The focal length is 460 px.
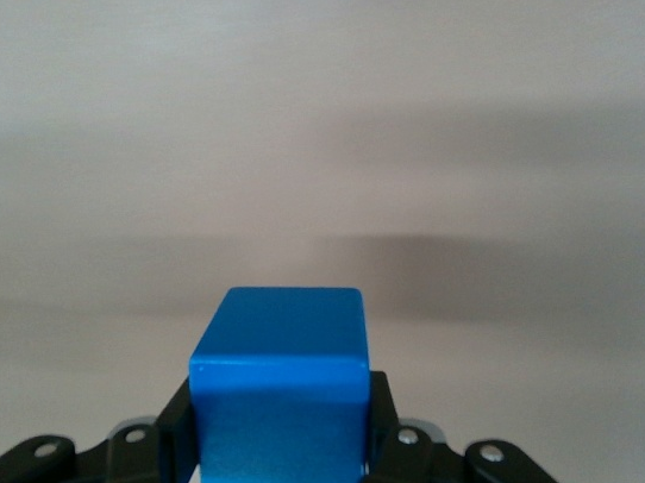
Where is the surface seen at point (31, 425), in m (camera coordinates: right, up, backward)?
(-0.231, -0.146, -0.365)

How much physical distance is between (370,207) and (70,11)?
202mm

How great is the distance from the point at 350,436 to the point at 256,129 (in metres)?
0.185

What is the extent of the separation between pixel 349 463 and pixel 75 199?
247 mm

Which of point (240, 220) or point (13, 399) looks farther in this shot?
point (13, 399)

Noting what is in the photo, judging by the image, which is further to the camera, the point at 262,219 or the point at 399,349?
the point at 399,349

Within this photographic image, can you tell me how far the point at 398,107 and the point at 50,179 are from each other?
0.220m

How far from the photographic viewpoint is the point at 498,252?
27.5 cm

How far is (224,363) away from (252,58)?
184 millimetres

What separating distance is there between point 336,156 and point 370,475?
7.69 inches

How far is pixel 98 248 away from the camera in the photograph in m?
0.303

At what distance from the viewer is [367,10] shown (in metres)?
0.236

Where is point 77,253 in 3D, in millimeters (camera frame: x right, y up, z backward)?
(-164, -8, -306)

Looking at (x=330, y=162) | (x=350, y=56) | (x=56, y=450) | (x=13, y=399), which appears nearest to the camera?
(x=56, y=450)

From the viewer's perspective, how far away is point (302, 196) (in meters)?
0.276

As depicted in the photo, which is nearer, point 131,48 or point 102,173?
point 131,48

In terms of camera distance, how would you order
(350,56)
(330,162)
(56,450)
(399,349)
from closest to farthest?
(56,450) < (350,56) < (330,162) < (399,349)

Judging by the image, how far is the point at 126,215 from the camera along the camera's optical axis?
29.2 cm

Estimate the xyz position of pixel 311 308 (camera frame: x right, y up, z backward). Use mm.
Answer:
(-4, -22, -152)

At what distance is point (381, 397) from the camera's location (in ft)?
0.449

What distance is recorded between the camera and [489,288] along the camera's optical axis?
284mm

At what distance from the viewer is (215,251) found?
29.5 centimetres

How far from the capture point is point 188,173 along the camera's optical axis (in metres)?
0.278
